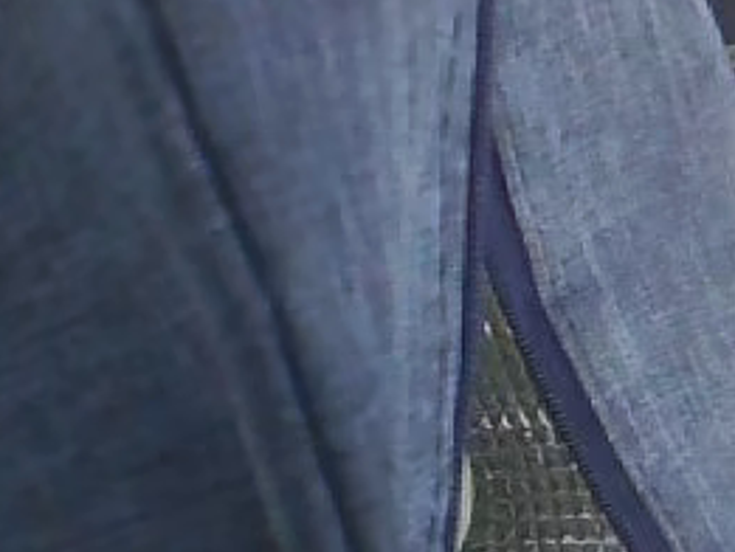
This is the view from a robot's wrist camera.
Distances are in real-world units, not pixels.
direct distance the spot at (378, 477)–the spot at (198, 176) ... 25 mm.
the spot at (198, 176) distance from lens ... 96 mm.
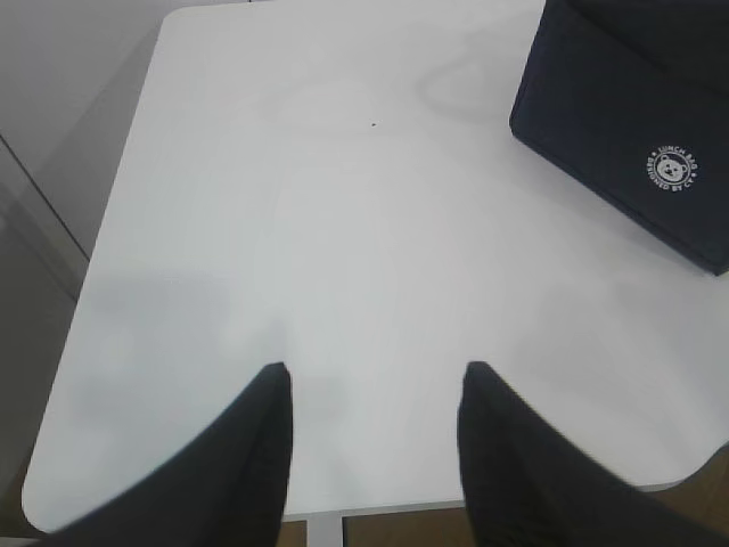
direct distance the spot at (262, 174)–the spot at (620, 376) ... 302 mm.
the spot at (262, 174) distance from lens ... 462 mm.
